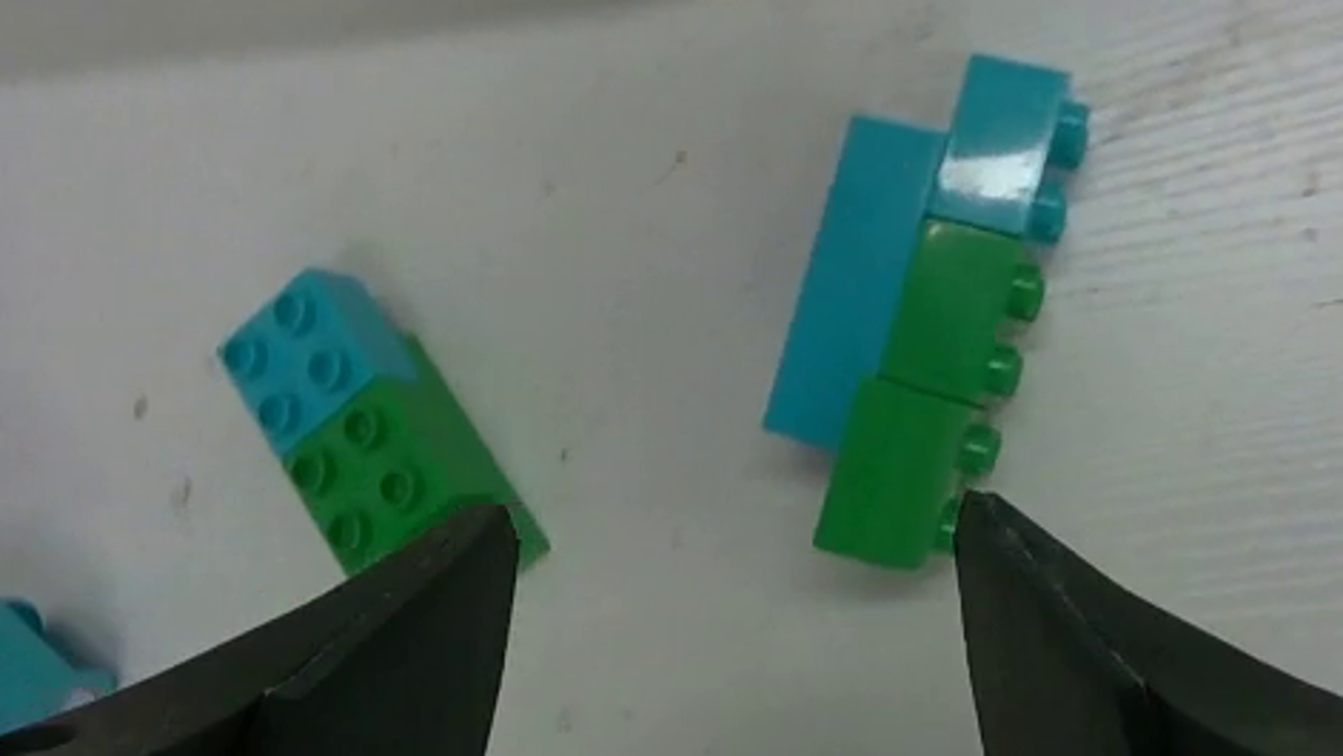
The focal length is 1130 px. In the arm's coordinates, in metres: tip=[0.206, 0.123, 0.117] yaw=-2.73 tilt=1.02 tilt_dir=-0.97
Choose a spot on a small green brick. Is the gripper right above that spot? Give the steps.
Small green brick: pixel (973, 281)
Going straight down, the gripper lands at: (835, 517)
Offset right in the image ≈ 0.024 m
Offset up in the image ≈ 0.043 m
Image right, in the arm's axes = (cos(yaw), sin(yaw)) = (cos(-2.73), sin(-2.73)) = (-0.916, -0.400)
Image up, in the arm's axes = (-sin(yaw), cos(yaw)) = (0.400, -0.916)
Move = offset right · image right + offset up · image up = 0.024 · (-0.916, -0.400) + 0.043 · (0.400, -0.916) = (-0.005, -0.049) m
Goal = tip + move = (0.206, 0.123) + (-0.005, -0.049) = (0.201, 0.074) m
Distance to move = √((-0.005)² + (-0.049)²) = 0.049 m
Lined up (within 0.02 m)? 0.049 ≥ 0.02, so no
